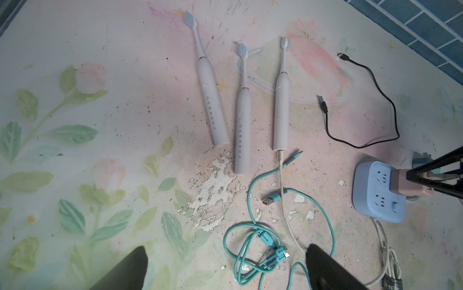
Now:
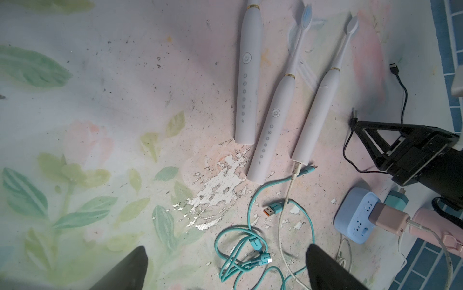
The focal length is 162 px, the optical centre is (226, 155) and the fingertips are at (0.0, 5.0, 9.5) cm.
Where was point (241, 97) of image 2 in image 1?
[209, 113]
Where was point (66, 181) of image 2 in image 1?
[97, 202]
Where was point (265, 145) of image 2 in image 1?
[240, 142]
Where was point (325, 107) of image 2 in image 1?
[284, 100]
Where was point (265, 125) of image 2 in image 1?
[237, 128]
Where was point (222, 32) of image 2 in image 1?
[186, 79]
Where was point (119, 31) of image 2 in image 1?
[122, 99]
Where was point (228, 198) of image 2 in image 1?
[224, 197]
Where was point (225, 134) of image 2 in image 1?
[207, 143]
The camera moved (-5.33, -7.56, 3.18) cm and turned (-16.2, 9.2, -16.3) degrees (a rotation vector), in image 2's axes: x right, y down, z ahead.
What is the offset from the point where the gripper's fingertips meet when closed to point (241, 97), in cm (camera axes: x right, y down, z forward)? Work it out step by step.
Match in image 1: (209, 113)
Lens distortion: small
Without the rotation = (209, 113) rotated by (16.2, -9.2, 16.3) degrees = (200, 49)
Disparity in y = 49 - 97 = -48 px
Pixels from centre = 49 - 155 = -106 px
Depth = (focal length · move down - pixels from centre · move ahead) / disparity = (162 · (-7.56) - (-106) · 3.18) / (-48) = (-1224.72 - (-337.08)) / (-48) = -887.64 / (-48) = 18.5 cm
Right of the camera ≈ 1.7 cm
Down from the camera ≈ -6.1 cm
From the fingertips = (right, down, depth) - fingertips = (1.7, -6.1, 18.5) - (0.0, 5.0, 9.5) = (1.7, -11.1, 9.0) cm
If I closed now, would that point be between the fingertips? no
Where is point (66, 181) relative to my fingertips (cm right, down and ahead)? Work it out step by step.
Match in image 1: (97, 202)
Lens distortion: small
Without the rotation = (97, 202) rotated by (16.2, -9.2, 16.3) degrees = (47, 112)
Disparity in y = 112 - 181 = -69 px
Pixels from centre = 112 - 155 = -43 px
Depth = (focal length · move down - pixels from centre · move ahead) / disparity = (162 · (-7.56) - (-43) · 3.18) / (-69) = (-1224.72 - (-136.74)) / (-69) = -1087.98 / (-69) = 15.8 cm
Right of the camera ≈ -15.6 cm
Down from the camera ≈ 2.3 cm
From the fingertips = (right, down, depth) - fingertips = (-15.6, 2.3, 15.8) - (0.0, 5.0, 9.5) = (-15.6, -2.7, 6.3) cm
If I closed now, would that point be between the fingertips? no
